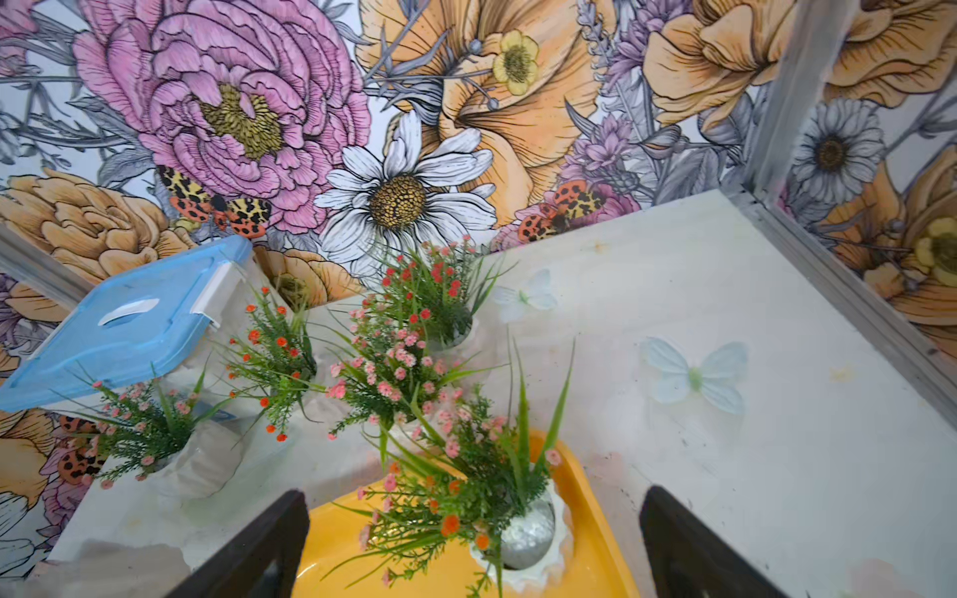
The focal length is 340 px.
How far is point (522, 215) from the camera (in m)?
0.574
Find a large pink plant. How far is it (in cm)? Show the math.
Location: (234, 81)
Edges: (124, 116), (370, 116)
Size in pixels = 370 - 124 = 246 px
Physical size ≈ 32.2 cm
Depth = focal length · physical size / size in pixels = 340 · 32.2 / 246 = 44.5 cm
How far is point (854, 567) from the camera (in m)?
0.256
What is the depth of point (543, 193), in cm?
54.9
